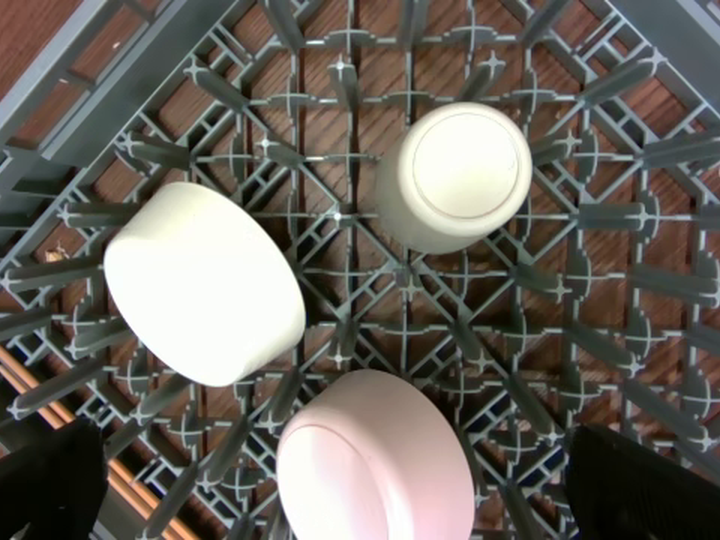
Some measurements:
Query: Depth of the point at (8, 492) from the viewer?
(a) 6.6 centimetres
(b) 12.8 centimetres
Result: (a) 6.6 centimetres
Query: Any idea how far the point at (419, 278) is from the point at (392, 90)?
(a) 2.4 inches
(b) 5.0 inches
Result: (b) 5.0 inches
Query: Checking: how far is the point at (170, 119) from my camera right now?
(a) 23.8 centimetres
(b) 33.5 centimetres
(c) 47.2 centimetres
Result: (b) 33.5 centimetres
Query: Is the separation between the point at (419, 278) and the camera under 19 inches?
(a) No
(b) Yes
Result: (b) Yes
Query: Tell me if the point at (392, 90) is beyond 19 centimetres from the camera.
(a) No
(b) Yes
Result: (b) Yes
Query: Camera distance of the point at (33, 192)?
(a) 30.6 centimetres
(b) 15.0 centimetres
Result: (a) 30.6 centimetres
